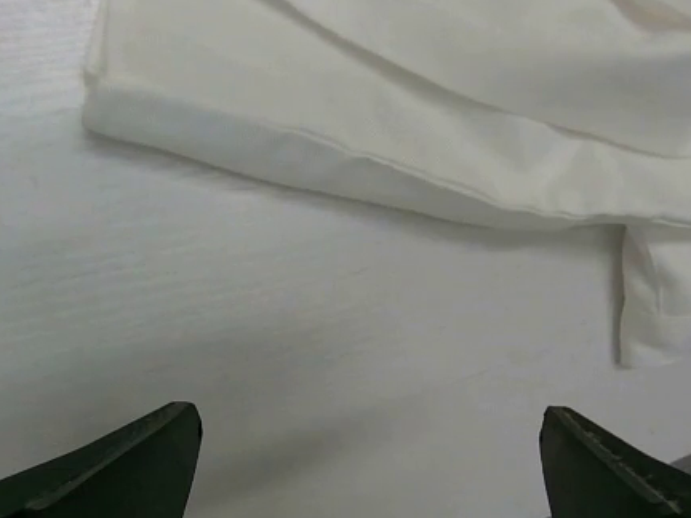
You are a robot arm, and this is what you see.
<question>Given the gripper's current pointing direction, how far ahead of the fingertips is the cloth @ x=509, y=138?</question>
<answer>For the fingertips to be even with the cloth @ x=509, y=138, the arm must advance 0.137 m.</answer>
<question>how much to nudge the hand left or right for the cloth @ x=509, y=138</question>
<answer>The side offset from the fingertips to the cloth @ x=509, y=138 works out to 0.051 m right.</answer>
